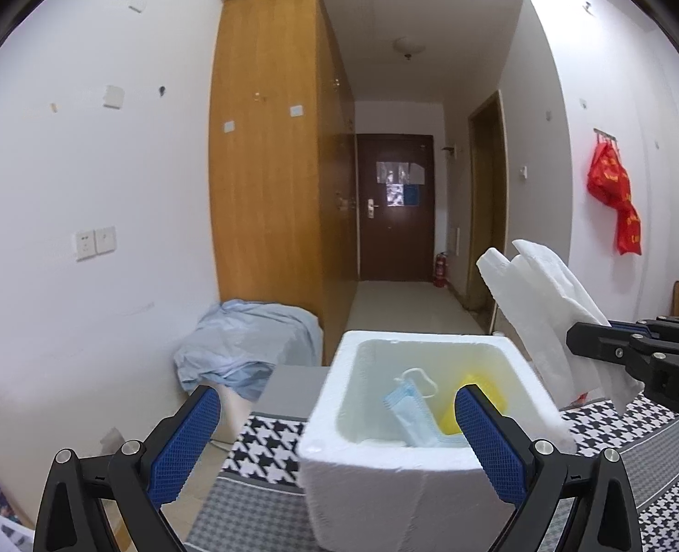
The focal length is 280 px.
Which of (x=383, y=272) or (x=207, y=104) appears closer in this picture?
(x=207, y=104)

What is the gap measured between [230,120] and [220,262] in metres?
0.765

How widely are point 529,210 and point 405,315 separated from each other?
5.091 feet

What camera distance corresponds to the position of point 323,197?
1.404m

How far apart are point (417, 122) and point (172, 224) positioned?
344.8 centimetres

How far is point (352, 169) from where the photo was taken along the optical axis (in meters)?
3.041

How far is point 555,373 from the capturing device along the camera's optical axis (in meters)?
0.122

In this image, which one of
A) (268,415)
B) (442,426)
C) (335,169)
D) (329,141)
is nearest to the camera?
(442,426)

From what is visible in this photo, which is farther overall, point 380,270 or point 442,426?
point 380,270

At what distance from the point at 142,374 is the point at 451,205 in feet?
11.600

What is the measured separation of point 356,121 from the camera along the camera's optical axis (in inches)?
136.30

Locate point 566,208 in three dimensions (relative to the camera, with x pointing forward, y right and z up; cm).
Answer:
(107.9, 115.3, 37.8)

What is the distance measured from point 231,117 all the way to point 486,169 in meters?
2.272

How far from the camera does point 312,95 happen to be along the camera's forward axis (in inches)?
45.97

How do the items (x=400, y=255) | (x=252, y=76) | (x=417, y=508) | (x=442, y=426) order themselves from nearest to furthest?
(x=417, y=508), (x=442, y=426), (x=252, y=76), (x=400, y=255)

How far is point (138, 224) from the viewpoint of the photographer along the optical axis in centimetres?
85.7

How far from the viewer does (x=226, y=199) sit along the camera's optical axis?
1341 millimetres

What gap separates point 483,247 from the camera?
2.556 m

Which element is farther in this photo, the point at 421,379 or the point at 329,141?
the point at 329,141

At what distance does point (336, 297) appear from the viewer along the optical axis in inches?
74.82

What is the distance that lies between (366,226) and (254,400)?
10.110 ft

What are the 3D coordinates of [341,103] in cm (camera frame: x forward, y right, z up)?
(205.8, 2.0, 145.1)

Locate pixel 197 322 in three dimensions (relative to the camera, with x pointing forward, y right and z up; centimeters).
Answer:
(124.8, -69.4, -21.3)
